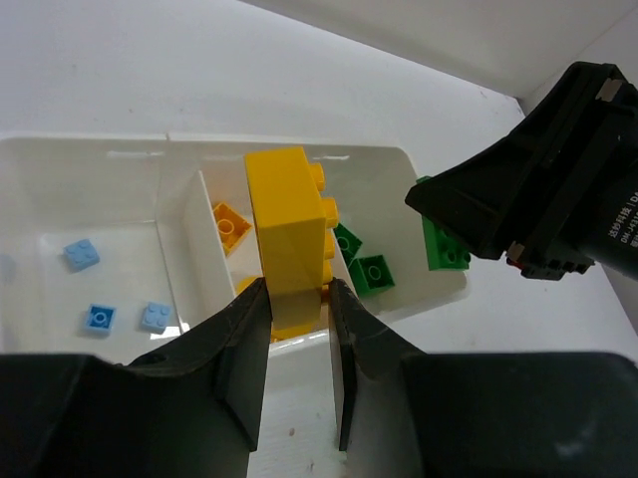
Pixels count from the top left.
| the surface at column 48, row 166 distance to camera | 21.4 cm |
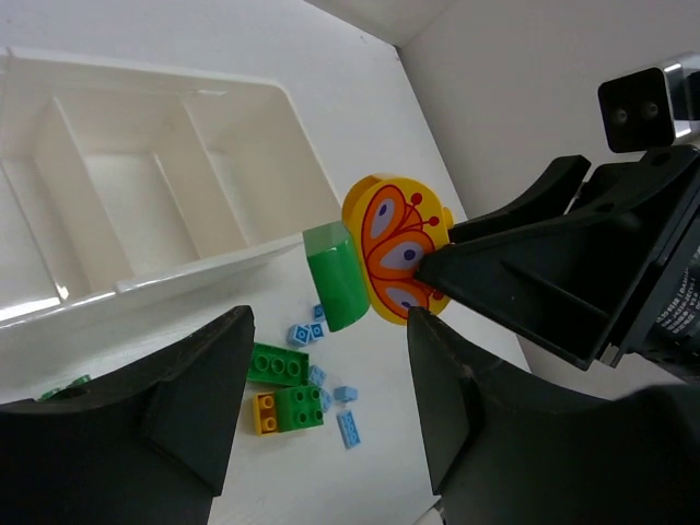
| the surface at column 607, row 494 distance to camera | 4.1 cm |
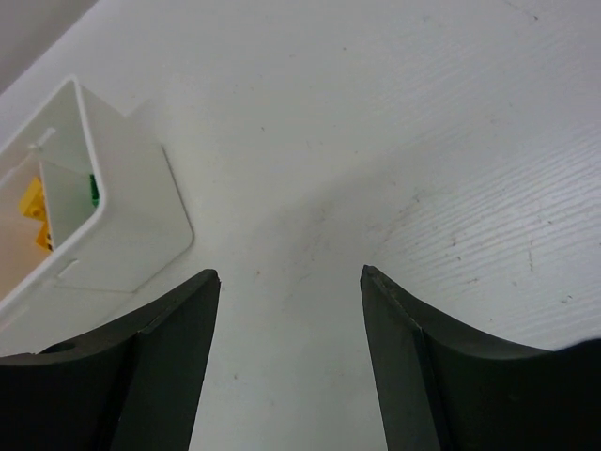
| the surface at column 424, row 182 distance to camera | 22.8 cm |
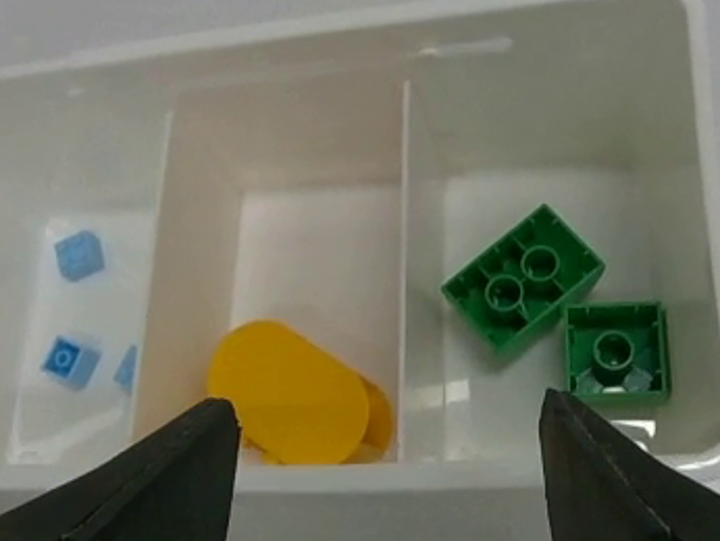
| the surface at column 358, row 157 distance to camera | 31.9 cm |
